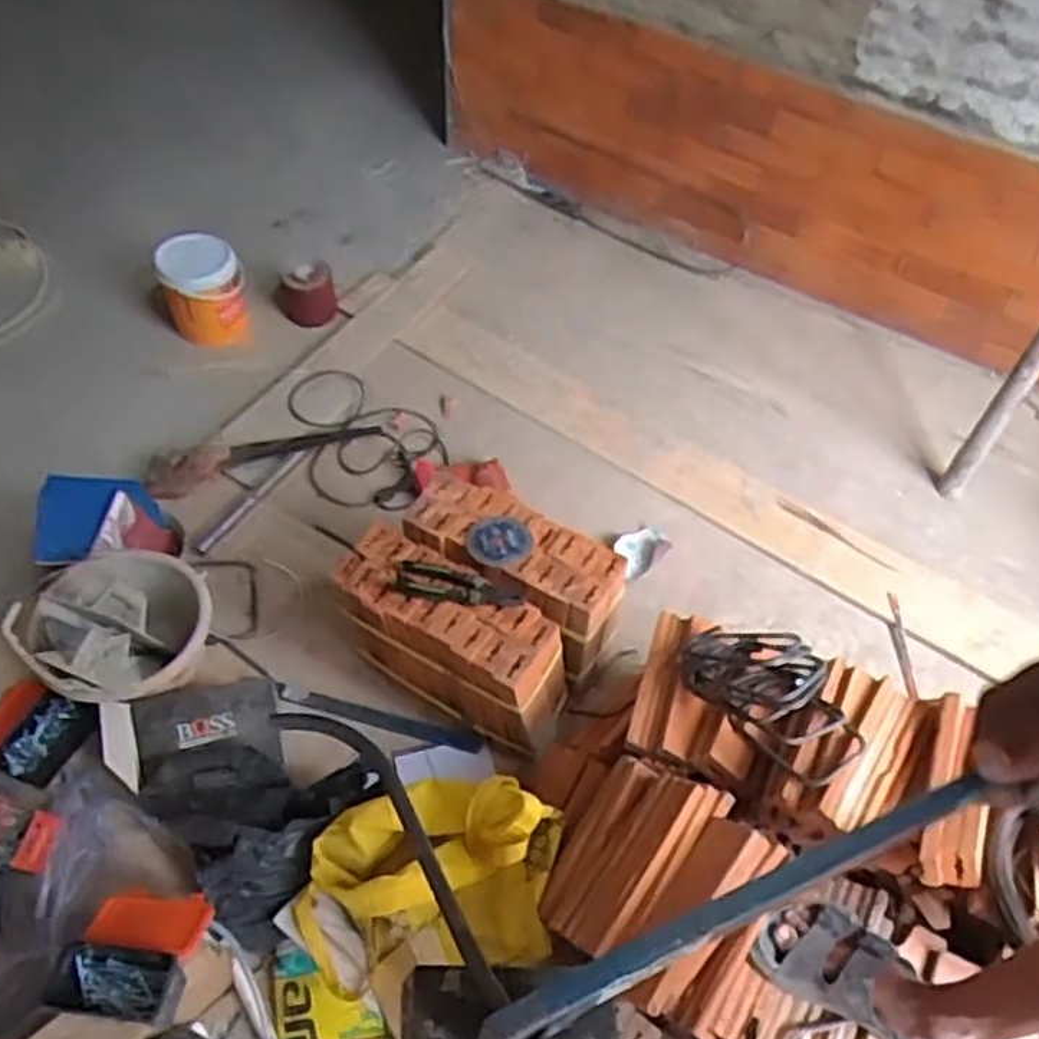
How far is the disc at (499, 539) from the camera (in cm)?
137.2
